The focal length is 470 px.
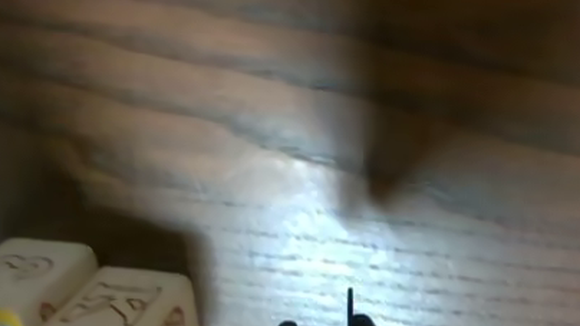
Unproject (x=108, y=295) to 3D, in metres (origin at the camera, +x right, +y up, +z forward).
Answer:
(-0.049, -0.036, 0.127)

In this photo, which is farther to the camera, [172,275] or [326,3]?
[172,275]

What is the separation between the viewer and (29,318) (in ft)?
0.378

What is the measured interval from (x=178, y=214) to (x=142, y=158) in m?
0.018

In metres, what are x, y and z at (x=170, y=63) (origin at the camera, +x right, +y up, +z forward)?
(-0.028, 0.023, 0.114)

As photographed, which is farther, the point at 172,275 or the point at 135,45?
the point at 172,275

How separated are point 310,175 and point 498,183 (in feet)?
0.145

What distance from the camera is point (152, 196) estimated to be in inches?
5.09

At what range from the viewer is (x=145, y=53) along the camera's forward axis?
0.114 meters

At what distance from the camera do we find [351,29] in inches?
3.97

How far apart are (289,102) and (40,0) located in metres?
0.065

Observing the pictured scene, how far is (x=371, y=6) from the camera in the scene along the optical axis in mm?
98

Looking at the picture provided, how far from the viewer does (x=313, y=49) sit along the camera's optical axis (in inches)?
4.10

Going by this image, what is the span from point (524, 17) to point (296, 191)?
0.064 metres

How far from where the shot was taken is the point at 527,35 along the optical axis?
0.304 ft

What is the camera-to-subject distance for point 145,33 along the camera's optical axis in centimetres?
11.2

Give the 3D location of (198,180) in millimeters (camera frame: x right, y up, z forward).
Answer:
(-24, -5, 124)

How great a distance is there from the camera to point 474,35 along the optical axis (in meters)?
0.095

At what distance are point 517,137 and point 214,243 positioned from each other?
8.2 cm

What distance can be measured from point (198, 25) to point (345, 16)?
33mm
